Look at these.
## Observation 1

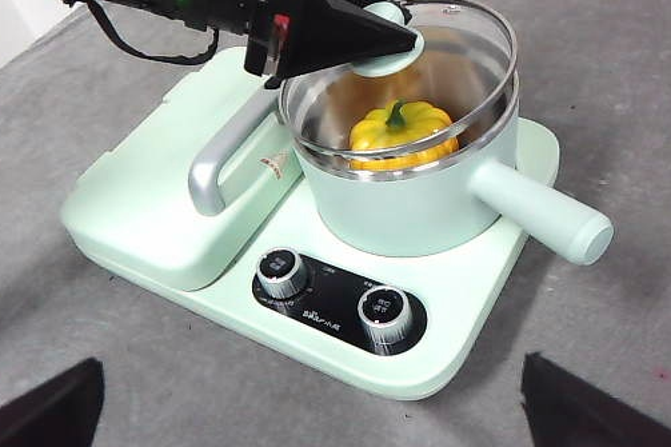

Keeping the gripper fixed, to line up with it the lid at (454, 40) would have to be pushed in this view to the left.
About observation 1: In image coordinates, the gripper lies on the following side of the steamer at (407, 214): left.
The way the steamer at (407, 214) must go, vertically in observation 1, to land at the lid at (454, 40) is up.
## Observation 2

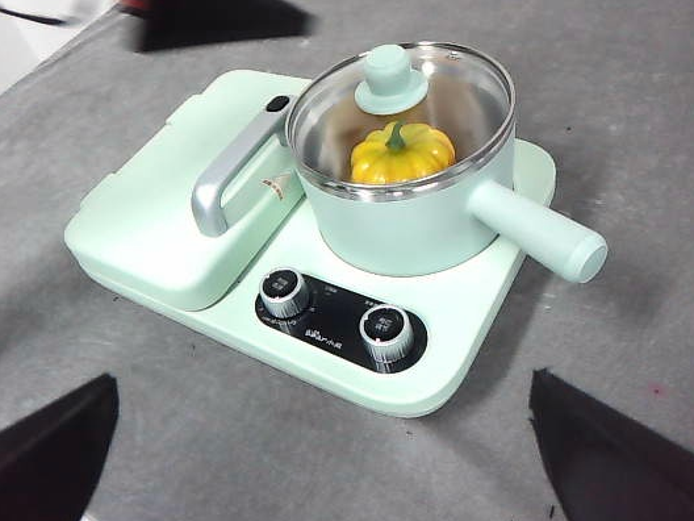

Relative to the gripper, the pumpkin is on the right.
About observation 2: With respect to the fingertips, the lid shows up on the right side of the frame.
